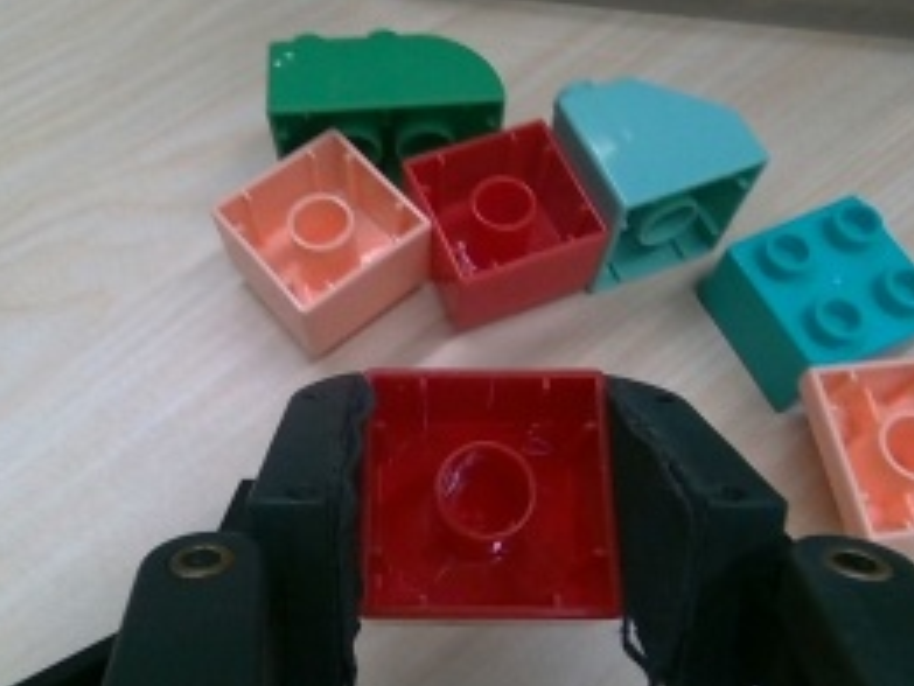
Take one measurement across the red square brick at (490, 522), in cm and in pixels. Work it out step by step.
True span ≈ 3.3 cm
Edges: (490, 372), (490, 617)
Span in the image = 617 - 372 = 245 px
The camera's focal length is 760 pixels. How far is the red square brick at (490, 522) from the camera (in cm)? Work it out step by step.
Distance = focal length × true span / span in the image = 760 × 3.3 / 245 = 10.2 cm
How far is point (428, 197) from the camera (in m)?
0.157
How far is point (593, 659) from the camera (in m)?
0.139
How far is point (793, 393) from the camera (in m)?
0.150
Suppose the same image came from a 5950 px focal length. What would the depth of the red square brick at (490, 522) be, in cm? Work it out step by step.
Distance = focal length × true span / span in the image = 5950 × 3.3 / 245 = 80.1 cm
